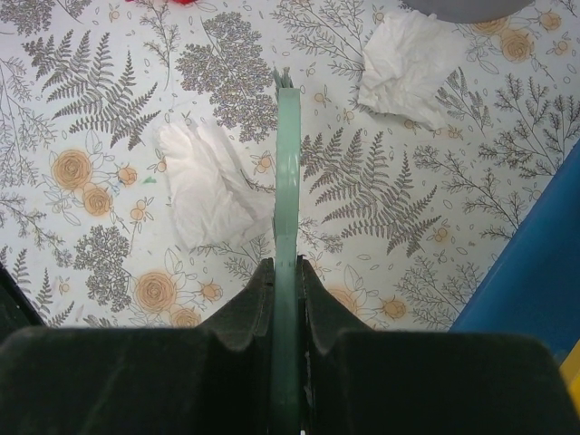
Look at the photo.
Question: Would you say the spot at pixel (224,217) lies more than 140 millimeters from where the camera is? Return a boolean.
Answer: true

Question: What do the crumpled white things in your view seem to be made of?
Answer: They seem to be made of soft, thin paper, like tissues or napkins.

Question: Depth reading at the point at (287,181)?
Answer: roughly 145 millimeters

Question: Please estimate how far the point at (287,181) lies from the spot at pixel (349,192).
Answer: roughly 199 millimeters

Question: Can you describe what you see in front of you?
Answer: I'm looking down at a pale surface printed with ferns, leaves and flowers, with two crumpled white tissues lying on it. A long pale green object runs up the middle from between my dark gripper fingers. Parts of red, grey, blue and yellow things show around the edges.

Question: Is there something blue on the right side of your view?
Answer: Yes, part of a blue object is visible along the right side.

